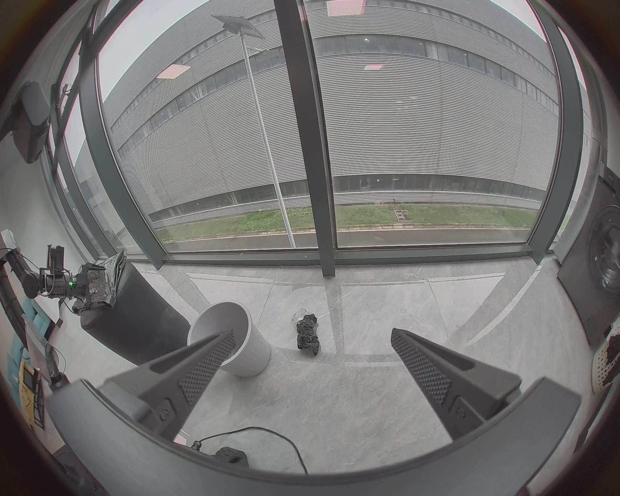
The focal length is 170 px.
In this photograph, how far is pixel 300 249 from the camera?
97.3 centimetres

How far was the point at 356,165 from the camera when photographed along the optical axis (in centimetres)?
61.2

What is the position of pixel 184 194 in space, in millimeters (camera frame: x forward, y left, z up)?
(813, 734, 316)

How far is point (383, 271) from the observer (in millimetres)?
818

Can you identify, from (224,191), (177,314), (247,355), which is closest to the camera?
(247,355)

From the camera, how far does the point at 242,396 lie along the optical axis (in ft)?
1.514

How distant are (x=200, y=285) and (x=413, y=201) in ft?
4.230

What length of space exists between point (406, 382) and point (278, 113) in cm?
108.0

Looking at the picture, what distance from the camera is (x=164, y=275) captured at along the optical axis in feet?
3.481

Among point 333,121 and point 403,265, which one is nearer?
point 333,121

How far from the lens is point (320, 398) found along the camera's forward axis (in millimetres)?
439

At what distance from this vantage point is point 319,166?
0.534m

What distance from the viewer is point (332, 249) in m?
0.746

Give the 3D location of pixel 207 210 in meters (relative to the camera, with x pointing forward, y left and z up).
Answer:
(0.873, 0.597, 0.220)

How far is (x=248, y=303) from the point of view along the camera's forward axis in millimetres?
799

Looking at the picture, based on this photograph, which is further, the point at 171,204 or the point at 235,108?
the point at 171,204

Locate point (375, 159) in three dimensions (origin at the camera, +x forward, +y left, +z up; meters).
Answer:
(0.583, -0.260, 0.349)

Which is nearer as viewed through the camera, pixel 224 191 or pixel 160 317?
pixel 160 317

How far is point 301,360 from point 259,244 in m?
0.685

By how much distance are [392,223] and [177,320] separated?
3.591ft

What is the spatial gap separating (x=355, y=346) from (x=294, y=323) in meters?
0.265

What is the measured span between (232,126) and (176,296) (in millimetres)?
1031

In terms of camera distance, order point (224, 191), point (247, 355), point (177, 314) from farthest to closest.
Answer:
point (224, 191) > point (177, 314) > point (247, 355)
